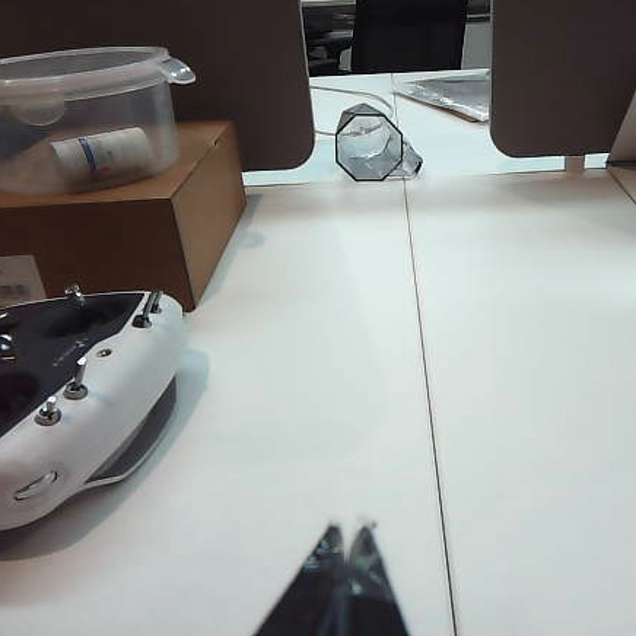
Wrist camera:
**Along the gripper's pointing direction, would the white remote controller at pixel (47, 388) lie beyond a 0.098 meters advance?**
yep

**How far should the hand move laterally to line up with the white remote controller at pixel (47, 388)? No need to be exact.**
left: 0.17 meters

